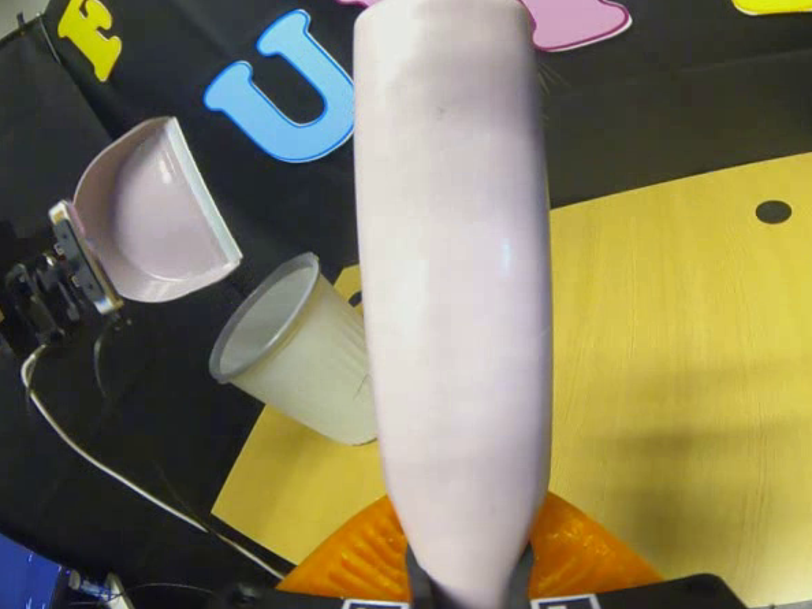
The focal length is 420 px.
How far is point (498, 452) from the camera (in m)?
0.084
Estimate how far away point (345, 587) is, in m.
0.075
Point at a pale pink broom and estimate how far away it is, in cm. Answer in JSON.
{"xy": [458, 279], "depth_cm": 7.7}
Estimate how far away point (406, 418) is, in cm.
8.5
